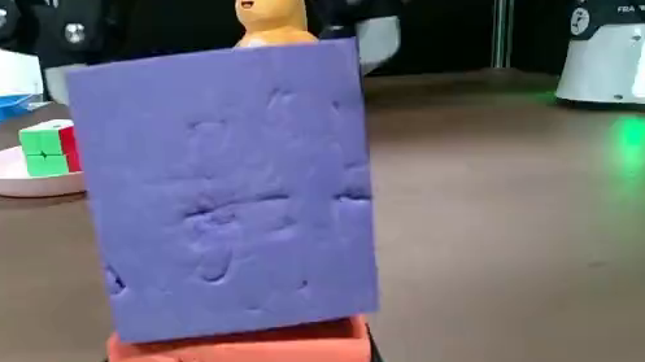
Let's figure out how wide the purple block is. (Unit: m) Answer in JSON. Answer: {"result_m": 0.055}
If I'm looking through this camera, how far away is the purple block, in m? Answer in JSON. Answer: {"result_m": 0.096}
